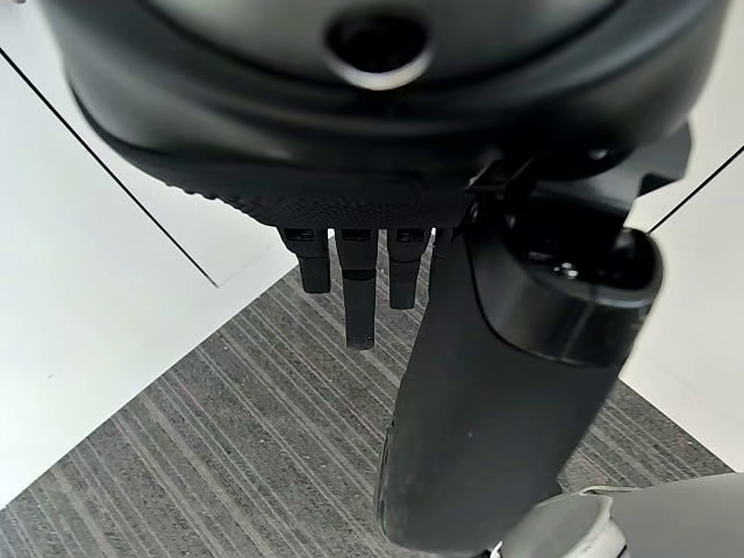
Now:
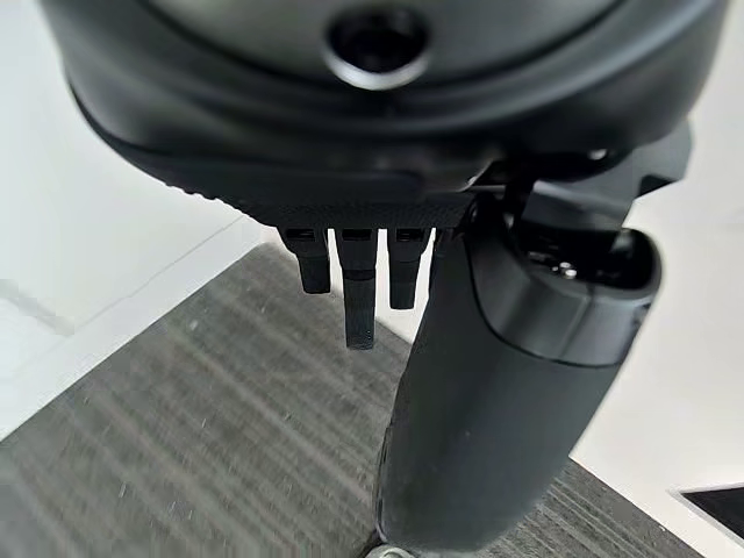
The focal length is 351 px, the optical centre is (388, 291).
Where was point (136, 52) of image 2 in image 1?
on the gripper
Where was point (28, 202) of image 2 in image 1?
hidden
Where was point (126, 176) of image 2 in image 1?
hidden
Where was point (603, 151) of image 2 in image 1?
on the gripper
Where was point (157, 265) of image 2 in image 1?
hidden
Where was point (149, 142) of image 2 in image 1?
on the gripper
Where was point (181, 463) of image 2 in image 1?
[311, 415]
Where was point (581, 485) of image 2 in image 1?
hidden
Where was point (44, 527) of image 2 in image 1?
[190, 463]
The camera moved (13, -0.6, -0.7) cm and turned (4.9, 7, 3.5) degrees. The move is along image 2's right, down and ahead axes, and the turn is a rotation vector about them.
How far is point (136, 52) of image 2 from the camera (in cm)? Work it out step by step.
Match in image 1: it moves with the camera, so can't triangulate
Estimated depth ≈ 4.6 cm
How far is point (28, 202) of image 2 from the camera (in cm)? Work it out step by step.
Match in image 1: hidden, so can't triangulate
Estimated depth ≈ 37.4 cm
